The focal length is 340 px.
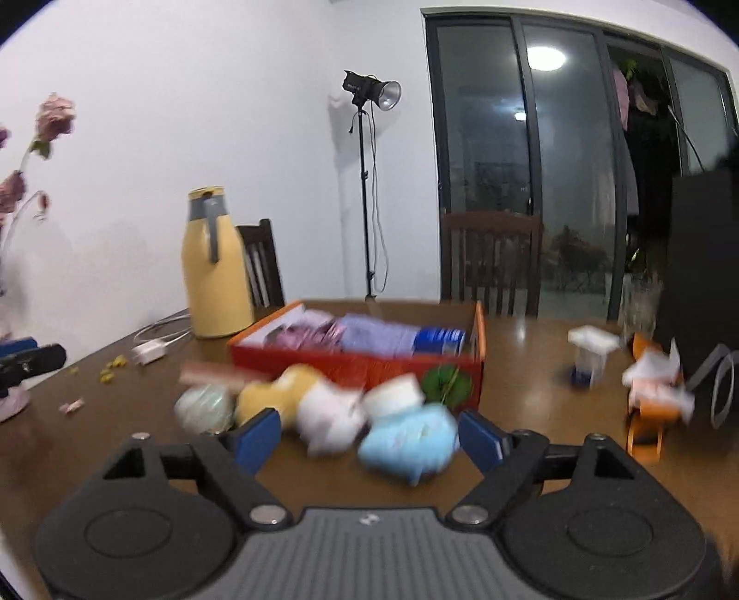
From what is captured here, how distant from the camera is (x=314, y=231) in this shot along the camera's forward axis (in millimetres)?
1743

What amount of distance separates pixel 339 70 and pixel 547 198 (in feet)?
4.98

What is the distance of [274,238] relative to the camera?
1.40m

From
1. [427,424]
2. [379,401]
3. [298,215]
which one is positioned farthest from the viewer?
[298,215]

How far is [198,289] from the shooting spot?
24.72 inches

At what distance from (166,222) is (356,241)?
135.3 cm

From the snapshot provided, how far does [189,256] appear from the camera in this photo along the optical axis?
0.61 metres

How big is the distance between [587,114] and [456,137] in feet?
2.89

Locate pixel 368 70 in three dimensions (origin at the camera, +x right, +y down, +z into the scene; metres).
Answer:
(-0.016, -1.617, 1.652)

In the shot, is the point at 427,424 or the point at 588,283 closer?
the point at 427,424

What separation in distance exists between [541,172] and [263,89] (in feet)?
5.11

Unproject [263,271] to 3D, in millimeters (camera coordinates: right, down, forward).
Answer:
(-421, -241, 1276)

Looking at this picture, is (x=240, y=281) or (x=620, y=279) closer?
(x=240, y=281)

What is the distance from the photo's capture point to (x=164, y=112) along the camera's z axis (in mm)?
713

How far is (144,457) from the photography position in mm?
68

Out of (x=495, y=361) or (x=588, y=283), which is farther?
(x=588, y=283)

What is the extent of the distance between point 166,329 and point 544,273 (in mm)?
2041

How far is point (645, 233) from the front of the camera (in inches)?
87.24

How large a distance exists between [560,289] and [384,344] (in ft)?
6.16

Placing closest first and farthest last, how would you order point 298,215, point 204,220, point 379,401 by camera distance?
1. point 379,401
2. point 204,220
3. point 298,215

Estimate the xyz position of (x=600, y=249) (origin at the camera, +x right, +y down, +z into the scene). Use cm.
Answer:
(143.7, -52.8, 175.7)

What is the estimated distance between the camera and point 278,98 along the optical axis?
48.99 inches

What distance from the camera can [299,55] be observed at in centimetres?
132.6
